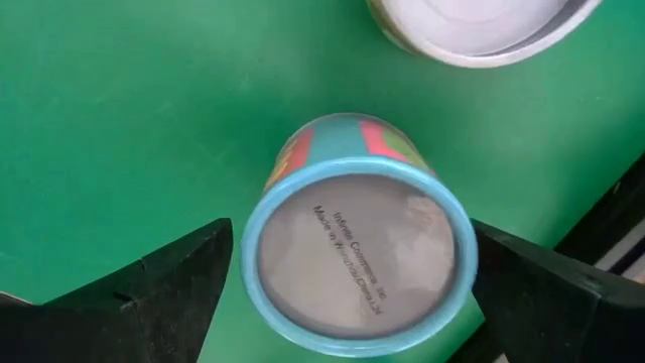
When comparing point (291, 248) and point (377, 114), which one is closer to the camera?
point (291, 248)

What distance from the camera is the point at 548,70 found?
4.81 inches

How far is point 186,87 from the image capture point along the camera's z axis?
13.5 cm

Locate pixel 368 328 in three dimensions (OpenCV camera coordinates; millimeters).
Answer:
(15, 47, 102)

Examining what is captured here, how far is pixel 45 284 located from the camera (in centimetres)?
18.3

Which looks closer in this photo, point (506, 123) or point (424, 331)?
point (424, 331)

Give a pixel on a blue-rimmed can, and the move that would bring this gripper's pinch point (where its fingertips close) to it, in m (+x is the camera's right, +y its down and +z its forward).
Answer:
[360,251], offset (0.001, 0.002, -0.016)

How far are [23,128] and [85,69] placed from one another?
4.5cm

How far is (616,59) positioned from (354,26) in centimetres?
9.7

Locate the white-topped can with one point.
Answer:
(484, 24)

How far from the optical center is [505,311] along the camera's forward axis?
0.082 meters

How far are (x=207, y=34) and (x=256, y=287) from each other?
9.8 centimetres

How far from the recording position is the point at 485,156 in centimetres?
14.1

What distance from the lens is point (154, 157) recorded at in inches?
5.82

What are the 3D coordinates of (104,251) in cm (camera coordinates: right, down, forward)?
(-11.5, 3.8, 17.2)

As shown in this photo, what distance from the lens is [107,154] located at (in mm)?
148

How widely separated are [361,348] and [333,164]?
0.195ft

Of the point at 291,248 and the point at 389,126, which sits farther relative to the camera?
the point at 389,126

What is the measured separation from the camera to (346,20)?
12.2cm
